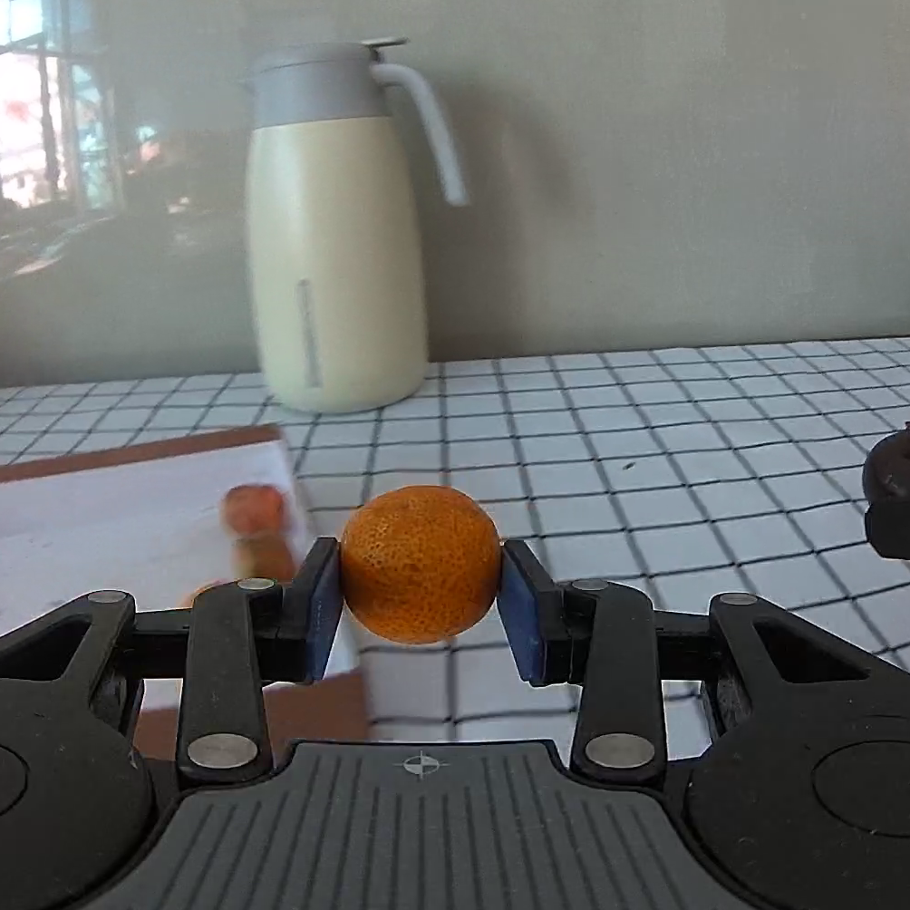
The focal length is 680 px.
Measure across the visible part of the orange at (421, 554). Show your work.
True size ≈ 3.5 cm
Edges: (421, 485), (421, 643)
Apparent size = 643 − 485 = 158 px
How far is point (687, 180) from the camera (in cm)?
57.6
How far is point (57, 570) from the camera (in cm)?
32.3
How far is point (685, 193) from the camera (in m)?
0.580
